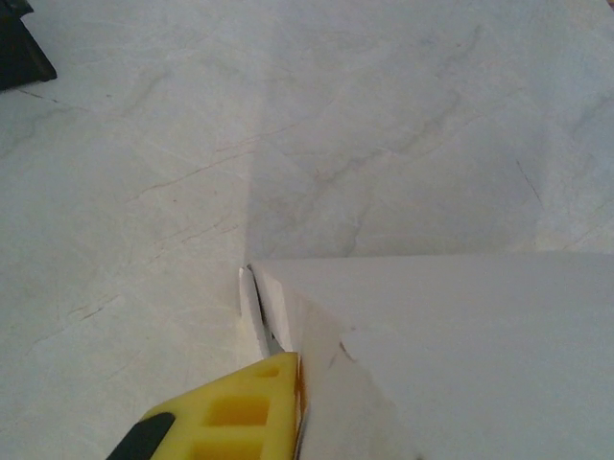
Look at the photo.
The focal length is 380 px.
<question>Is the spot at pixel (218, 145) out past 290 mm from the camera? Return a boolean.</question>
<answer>False</answer>
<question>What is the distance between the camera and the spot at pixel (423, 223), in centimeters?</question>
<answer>23.8</answer>
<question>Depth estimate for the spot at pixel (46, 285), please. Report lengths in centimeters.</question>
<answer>16.1</answer>
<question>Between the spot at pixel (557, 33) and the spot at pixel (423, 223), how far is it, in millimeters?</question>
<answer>302</answer>
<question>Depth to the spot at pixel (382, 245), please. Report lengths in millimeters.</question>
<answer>223</answer>
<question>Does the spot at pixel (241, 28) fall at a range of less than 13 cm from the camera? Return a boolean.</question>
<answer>False</answer>
